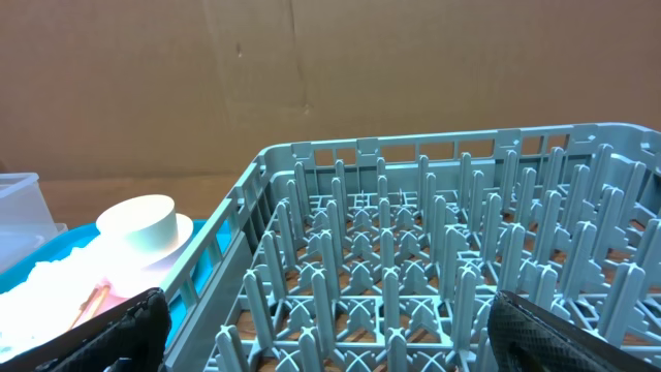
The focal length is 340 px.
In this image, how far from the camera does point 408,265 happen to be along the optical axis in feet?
1.183

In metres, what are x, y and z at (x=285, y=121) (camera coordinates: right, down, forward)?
(-0.077, -0.116, 0.616)

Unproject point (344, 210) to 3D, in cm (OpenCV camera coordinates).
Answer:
(2.2, 3.4, 44.6)

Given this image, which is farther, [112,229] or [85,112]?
[85,112]

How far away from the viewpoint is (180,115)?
0.643m

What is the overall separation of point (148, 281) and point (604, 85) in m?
0.686

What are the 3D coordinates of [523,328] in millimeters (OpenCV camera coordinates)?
(47, 34, 79)

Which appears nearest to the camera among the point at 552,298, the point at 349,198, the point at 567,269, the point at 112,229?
the point at 552,298

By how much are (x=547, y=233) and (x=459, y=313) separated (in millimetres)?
156

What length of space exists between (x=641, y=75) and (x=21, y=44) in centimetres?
107.0

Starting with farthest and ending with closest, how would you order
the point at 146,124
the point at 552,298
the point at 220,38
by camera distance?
1. the point at 146,124
2. the point at 220,38
3. the point at 552,298

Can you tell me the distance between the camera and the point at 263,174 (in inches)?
18.02

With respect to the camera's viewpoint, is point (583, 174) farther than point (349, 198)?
No

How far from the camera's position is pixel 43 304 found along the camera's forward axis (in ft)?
1.110

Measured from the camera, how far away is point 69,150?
0.728 meters

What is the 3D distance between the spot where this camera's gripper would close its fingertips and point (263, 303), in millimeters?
191

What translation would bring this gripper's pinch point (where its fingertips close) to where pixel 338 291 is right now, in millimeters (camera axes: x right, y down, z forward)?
(10, 69, 230)

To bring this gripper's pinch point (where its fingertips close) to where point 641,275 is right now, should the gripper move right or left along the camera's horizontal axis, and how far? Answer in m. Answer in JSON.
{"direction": "right", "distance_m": 0.204}

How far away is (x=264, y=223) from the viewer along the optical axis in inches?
17.51

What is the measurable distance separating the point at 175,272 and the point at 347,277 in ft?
0.621

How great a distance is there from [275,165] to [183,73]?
0.280 m

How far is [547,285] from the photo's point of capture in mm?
236

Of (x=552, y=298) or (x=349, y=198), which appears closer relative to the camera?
(x=552, y=298)

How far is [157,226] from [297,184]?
0.683ft

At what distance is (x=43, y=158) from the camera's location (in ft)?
2.464

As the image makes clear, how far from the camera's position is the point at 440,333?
0.897 ft

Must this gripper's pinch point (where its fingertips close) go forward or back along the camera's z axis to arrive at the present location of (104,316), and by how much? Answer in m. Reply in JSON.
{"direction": "back", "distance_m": 0.022}
